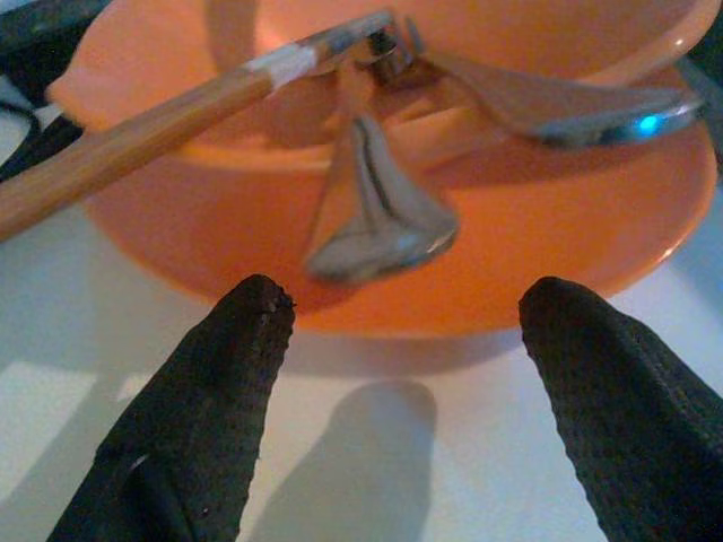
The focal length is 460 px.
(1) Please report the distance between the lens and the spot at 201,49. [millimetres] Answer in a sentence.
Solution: The depth of the spot at 201,49 is 171 millimetres.
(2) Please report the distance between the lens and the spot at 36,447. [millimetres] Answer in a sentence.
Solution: The camera is separated from the spot at 36,447 by 144 millimetres.
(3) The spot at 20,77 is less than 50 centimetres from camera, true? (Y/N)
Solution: Y
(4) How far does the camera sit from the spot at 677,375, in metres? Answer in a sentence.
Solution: The range from the camera to the spot at 677,375 is 0.066 metres.
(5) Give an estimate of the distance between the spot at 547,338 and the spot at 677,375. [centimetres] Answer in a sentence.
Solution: Going straight from the spot at 547,338 to the spot at 677,375 covers 2.7 centimetres.
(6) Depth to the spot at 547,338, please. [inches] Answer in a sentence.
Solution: The spot at 547,338 lies at roughly 3.6 inches from the camera.
